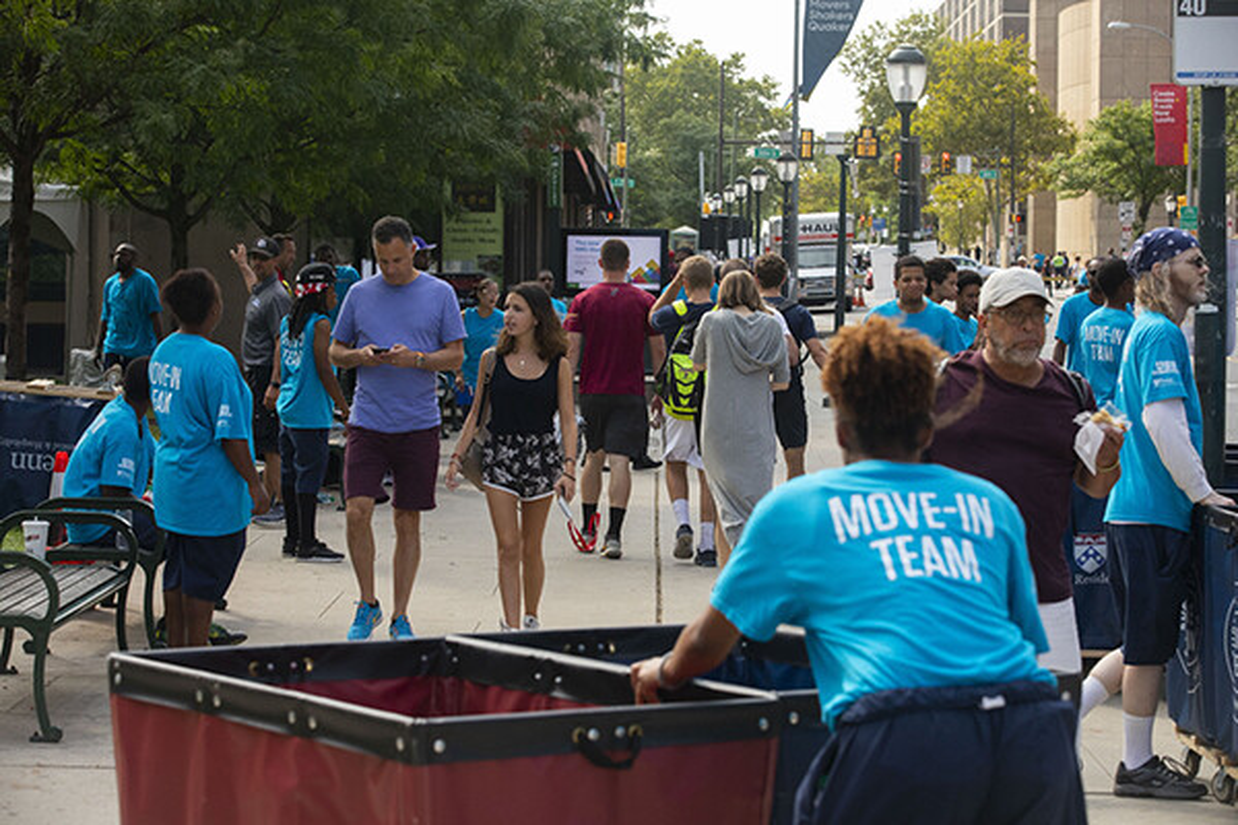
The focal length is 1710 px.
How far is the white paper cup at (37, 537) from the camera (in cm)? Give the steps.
Edge pixels: (36, 518), (36, 558)
Actual size ≈ 17.7 cm
Apparent size = 558 − 518 = 40 px
Distance = focal length × actual size / apparent size = 1710 × 17.7 / 40 = 756.7 cm
